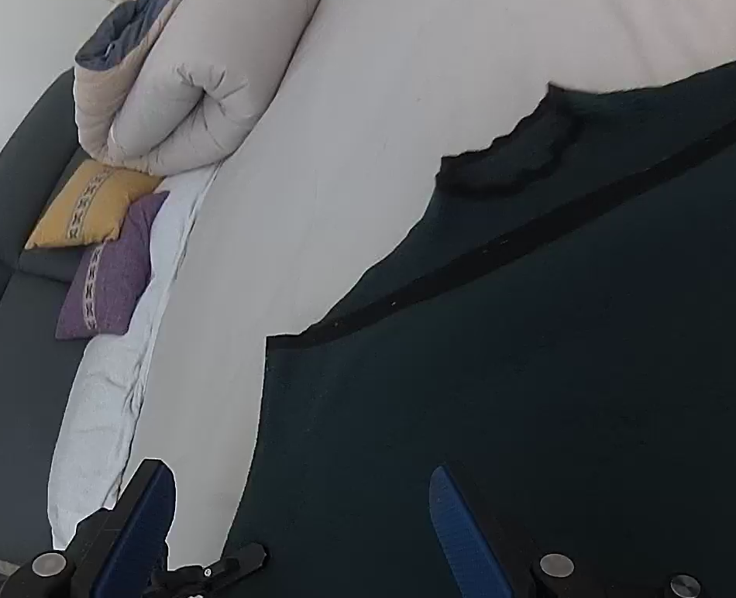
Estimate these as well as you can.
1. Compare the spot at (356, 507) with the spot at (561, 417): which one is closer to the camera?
The spot at (561, 417)
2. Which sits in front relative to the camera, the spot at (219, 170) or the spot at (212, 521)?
The spot at (212, 521)
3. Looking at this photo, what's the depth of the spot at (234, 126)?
1.015 meters
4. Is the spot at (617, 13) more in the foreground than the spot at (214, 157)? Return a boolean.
True
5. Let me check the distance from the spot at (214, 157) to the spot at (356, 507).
1.023 meters
